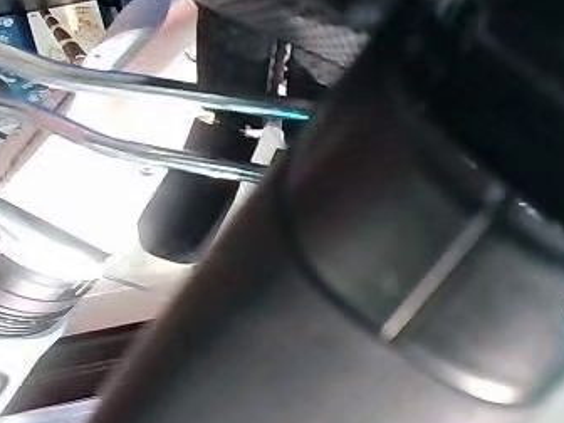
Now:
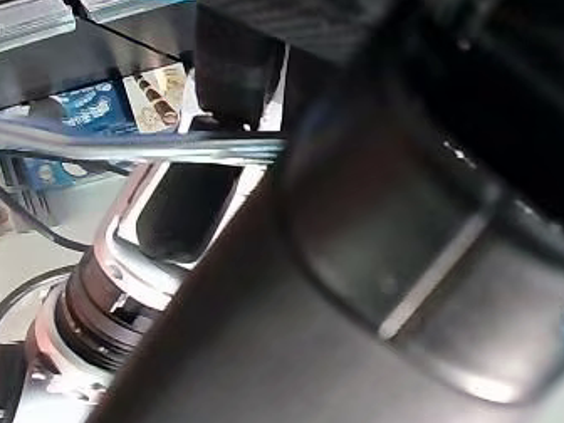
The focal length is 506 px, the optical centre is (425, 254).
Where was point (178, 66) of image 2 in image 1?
[92, 4]
